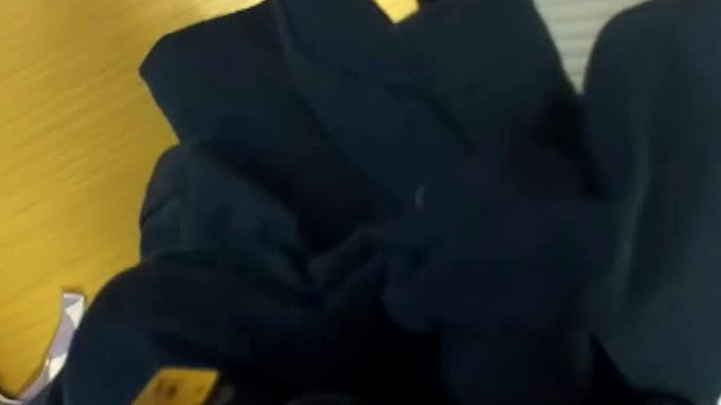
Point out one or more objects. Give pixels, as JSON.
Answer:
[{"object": "navy cloth", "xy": [398, 180]}]

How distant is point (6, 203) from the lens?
1.071 feet

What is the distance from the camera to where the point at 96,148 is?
33.1 centimetres

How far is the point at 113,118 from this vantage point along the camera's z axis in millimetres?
331

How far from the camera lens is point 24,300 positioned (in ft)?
1.091

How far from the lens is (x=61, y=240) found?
33.3 centimetres

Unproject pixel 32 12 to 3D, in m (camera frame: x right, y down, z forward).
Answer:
(-0.120, -0.069, 0.320)

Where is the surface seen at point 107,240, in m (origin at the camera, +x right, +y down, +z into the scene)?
(-0.100, 0.015, 0.337)

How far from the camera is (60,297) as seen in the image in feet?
1.102

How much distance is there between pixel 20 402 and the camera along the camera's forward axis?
1.092 feet

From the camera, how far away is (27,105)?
323mm
